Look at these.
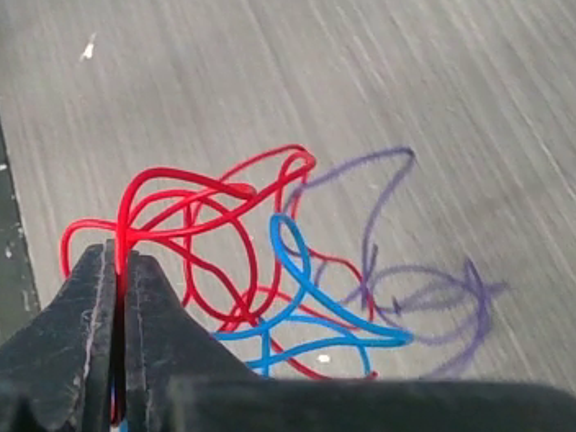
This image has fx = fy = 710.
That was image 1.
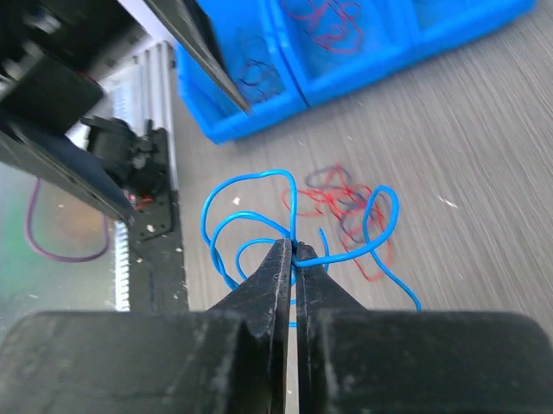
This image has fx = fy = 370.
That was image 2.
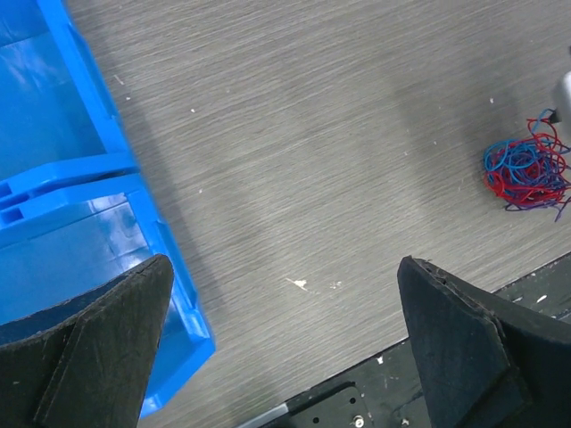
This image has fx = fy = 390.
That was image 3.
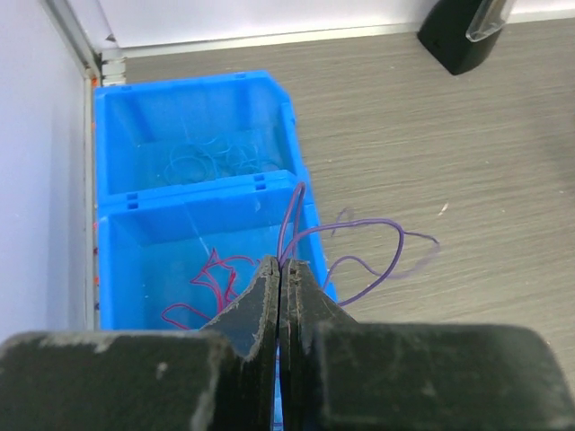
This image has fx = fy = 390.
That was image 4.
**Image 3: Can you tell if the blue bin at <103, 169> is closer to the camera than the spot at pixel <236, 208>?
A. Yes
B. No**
A

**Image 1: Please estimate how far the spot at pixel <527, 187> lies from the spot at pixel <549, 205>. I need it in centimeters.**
1.2 cm

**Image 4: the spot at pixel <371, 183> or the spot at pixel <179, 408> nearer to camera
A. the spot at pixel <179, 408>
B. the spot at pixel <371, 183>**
A

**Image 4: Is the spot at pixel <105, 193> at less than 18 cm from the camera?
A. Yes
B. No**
B

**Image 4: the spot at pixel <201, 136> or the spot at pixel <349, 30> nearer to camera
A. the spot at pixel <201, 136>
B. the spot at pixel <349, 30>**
A

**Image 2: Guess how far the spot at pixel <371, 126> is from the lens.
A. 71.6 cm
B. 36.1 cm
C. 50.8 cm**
C

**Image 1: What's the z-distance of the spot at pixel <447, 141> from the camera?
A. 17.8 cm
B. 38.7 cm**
B

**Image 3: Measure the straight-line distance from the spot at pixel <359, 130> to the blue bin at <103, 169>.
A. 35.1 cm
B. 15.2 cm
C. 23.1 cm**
C

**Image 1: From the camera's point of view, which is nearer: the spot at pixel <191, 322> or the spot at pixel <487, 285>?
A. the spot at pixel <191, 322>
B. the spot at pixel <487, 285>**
A

